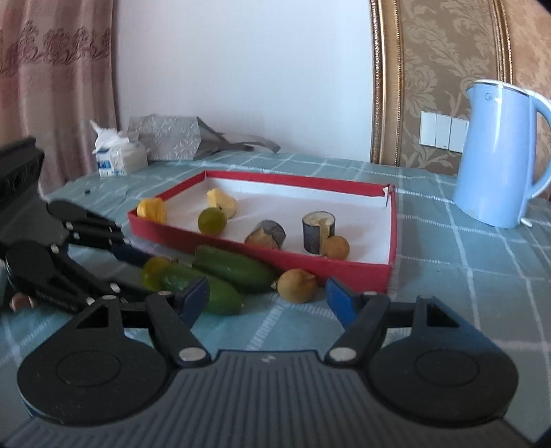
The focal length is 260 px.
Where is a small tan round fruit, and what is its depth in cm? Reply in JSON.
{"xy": [335, 247], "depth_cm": 24.1}
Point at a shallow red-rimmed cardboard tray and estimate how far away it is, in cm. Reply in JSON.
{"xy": [186, 200], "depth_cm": 40.3}
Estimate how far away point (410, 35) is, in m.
0.46
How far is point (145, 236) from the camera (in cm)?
30.6
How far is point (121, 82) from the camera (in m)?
1.06
